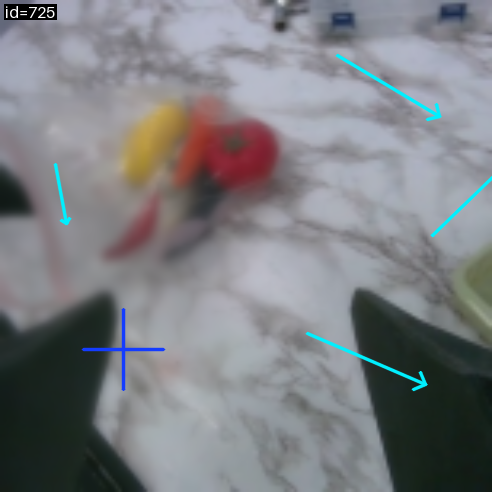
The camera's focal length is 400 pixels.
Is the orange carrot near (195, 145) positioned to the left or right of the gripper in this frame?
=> left
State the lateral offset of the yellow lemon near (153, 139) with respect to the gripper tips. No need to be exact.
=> left by 9 centimeters
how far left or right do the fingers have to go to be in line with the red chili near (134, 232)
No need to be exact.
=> left by 10 centimeters
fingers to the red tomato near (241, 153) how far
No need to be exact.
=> 28 centimeters
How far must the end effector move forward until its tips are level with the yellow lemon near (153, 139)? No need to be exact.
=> 26 centimeters
